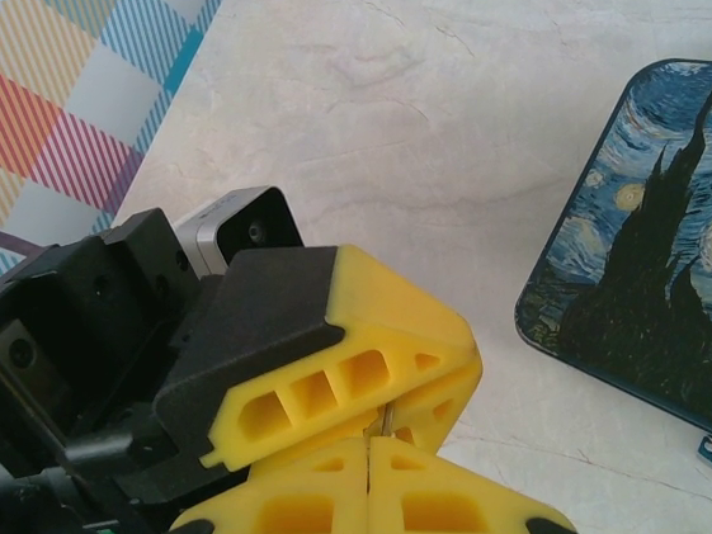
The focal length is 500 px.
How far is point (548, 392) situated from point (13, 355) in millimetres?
234

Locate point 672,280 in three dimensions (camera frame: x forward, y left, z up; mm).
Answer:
(174, -112, -5)

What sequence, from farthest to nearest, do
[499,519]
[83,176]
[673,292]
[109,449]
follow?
[83,176] > [673,292] > [109,449] > [499,519]

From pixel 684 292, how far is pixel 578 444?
0.343ft

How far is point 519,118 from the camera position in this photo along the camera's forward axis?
316 millimetres

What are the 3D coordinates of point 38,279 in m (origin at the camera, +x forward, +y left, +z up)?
(0.103, 0.066, -0.003)

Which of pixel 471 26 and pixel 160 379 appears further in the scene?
pixel 471 26

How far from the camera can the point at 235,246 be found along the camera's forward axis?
0.177 meters

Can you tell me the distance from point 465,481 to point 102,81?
65.3 centimetres

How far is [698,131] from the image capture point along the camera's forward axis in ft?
0.604

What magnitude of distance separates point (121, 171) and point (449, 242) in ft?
1.599

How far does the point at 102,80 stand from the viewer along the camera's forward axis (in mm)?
587

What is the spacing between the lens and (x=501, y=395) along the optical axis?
26.8 cm

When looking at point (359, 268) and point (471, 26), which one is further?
point (471, 26)

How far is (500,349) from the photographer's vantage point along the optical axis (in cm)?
27.6

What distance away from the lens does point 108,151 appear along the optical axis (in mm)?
613

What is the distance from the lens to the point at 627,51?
0.950ft

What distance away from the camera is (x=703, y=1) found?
10.81 inches

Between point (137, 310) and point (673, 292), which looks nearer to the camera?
point (137, 310)

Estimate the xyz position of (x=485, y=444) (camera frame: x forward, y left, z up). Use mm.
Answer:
(264, -69, -95)

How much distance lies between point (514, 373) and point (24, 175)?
56.1 centimetres

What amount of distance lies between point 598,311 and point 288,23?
43.5 cm

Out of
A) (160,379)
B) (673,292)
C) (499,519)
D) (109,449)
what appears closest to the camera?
(499,519)
